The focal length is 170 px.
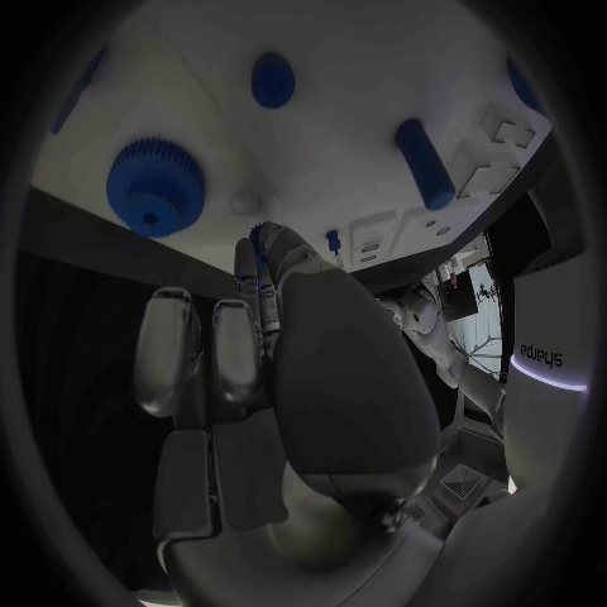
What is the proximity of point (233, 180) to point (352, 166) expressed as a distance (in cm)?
7.4

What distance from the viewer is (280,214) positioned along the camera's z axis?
13.7 centimetres

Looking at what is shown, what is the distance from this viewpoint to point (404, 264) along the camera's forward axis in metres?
0.346

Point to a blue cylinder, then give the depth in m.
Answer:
[425,163], 0.055 m

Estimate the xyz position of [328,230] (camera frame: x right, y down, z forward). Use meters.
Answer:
(0.032, -0.063, 0.176)

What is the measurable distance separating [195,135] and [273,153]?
4.3cm

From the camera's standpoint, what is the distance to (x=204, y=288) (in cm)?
26.0

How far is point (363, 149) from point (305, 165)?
0.107 feet

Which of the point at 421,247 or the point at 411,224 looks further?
the point at 421,247

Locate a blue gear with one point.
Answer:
(154,186)

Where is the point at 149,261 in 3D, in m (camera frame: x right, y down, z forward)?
(-0.166, -0.037, 0.143)

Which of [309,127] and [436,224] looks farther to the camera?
[436,224]

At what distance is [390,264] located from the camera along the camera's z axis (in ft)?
1.083

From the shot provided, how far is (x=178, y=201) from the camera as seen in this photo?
0.245 feet

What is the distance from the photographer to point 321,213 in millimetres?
146

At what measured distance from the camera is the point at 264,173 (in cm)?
8.1

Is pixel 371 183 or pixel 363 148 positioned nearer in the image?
pixel 363 148

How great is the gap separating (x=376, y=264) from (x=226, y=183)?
0.960 feet

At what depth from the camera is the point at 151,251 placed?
128 mm
